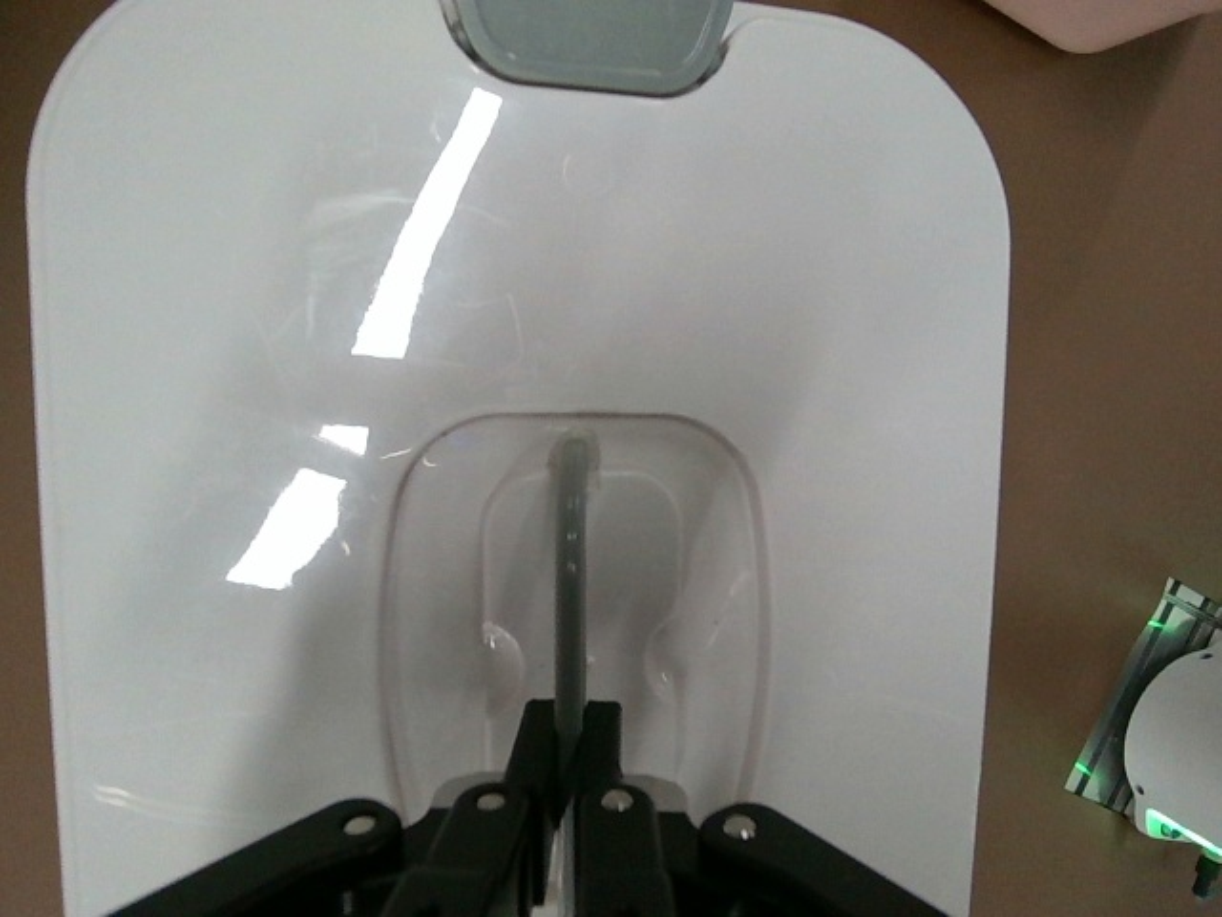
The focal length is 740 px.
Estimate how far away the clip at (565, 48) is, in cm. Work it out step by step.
Actual size ≈ 6.3 cm
Edge pixels: (461, 48), (722, 48)
Apparent size = 722 - 461 = 261 px
Depth = focal length * actual size / apparent size = 740 * 6.3 / 261 = 17.9 cm
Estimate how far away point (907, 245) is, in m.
0.191
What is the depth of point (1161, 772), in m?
0.576
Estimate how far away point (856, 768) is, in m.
0.206
